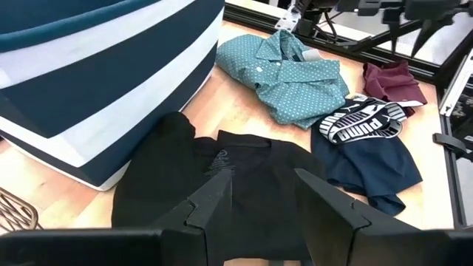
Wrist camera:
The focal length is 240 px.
Operator: how far sideways is the black cloth at (178, 161) from the tool tip
Robot: Estimate: 4 in left.
Operator: Distance between end-effector fingertips and the navy cloth at (370, 165)?
Robot: roughly 14 in
Operator: Tell me how much farther the gripper must advance to line up with the black cloth at (178, 161).
Robot: Roughly 8 in.
